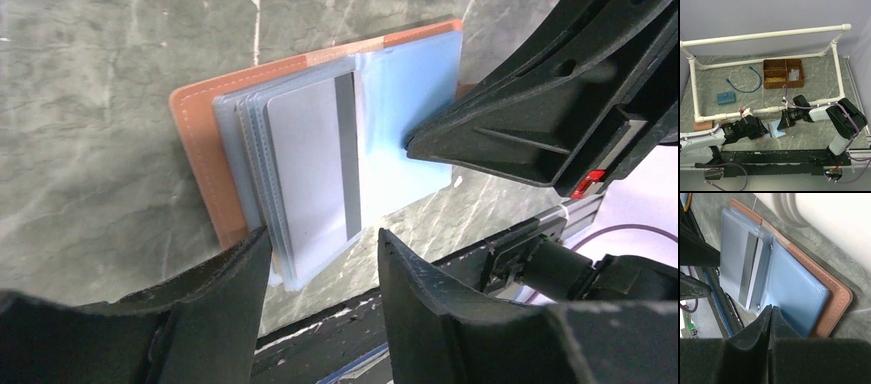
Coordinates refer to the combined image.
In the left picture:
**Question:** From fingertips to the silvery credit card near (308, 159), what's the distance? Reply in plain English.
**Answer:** The Euclidean distance from the gripper fingertips to the silvery credit card near (308, 159) is 3.3 cm.

